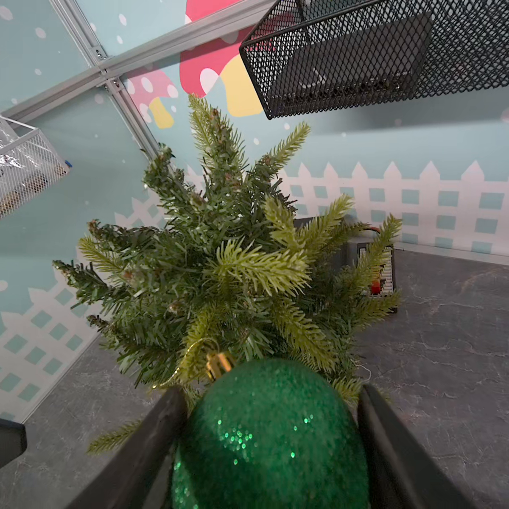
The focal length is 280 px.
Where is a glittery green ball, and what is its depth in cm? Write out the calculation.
Location: (270, 446)
Edge pixels: (182, 434), (358, 434)
Apparent size = 358 - 182 = 176 px
True size ~ 4.7 cm
Distance from the camera = focal length * true size / apparent size = 280 * 4.7 / 176 = 7.5 cm
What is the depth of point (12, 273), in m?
0.595
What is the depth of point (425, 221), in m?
0.555
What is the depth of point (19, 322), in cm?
61.7
